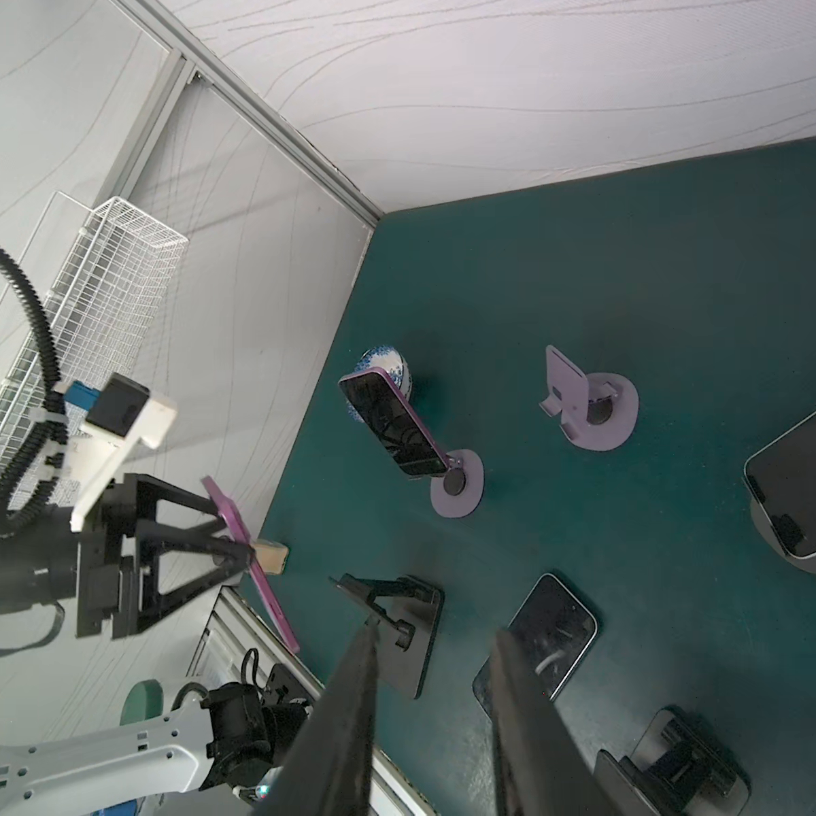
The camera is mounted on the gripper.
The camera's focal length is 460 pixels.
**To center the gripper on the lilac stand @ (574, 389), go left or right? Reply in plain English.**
Compared with the jaws, the lilac stand @ (574, 389) is off to the right.

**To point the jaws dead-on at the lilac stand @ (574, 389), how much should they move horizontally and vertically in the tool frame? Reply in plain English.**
To center the lilac stand @ (574, 389) on the tool axis, the gripper moves 14.2 cm right and 10.4 cm down.

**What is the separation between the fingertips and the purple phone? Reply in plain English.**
The Euclidean distance from the gripper fingertips to the purple phone is 41.1 cm.

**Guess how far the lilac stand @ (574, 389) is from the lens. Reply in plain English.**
In this image, the depth of the lilac stand @ (574, 389) is roughly 44.6 cm.

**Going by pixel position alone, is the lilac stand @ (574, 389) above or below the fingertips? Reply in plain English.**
The lilac stand @ (574, 389) appears above the fingertips in the shot.

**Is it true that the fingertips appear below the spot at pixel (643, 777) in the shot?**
No.

